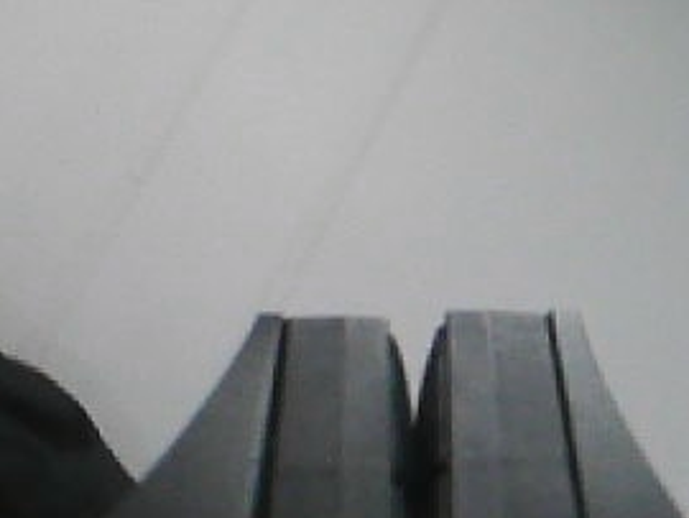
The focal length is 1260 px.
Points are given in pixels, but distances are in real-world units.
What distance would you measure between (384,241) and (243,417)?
7.698ft

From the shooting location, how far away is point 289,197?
2.443m

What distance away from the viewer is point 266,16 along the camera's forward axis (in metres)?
2.453

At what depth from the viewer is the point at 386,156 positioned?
2.453m

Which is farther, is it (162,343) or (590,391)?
(162,343)

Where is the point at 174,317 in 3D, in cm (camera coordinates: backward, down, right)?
(-241.7, 10.6, -31.5)

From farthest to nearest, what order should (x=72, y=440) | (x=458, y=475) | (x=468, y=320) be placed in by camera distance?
(x=72, y=440) → (x=468, y=320) → (x=458, y=475)

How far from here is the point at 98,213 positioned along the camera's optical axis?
242.2 cm

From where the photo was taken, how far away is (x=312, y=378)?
105 mm

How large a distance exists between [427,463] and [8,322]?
2377 millimetres

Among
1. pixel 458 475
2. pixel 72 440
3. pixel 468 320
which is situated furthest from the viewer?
pixel 72 440

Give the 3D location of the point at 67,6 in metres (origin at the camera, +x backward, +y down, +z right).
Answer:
(-2.435, -0.489, -0.536)

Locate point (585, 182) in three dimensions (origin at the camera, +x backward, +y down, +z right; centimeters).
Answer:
(-246.5, -14.8, 47.6)

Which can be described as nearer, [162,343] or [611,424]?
[611,424]

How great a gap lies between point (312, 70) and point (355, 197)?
0.265 meters

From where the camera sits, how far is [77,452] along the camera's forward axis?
7.357 ft

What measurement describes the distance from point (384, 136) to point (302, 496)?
2377 millimetres

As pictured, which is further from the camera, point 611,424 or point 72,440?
point 72,440

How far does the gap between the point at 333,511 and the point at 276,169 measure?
236.4 centimetres

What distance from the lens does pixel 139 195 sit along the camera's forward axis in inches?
95.63

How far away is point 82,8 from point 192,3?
0.209 meters

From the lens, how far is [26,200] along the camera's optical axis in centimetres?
241.4

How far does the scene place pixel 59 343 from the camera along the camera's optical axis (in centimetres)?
239.6
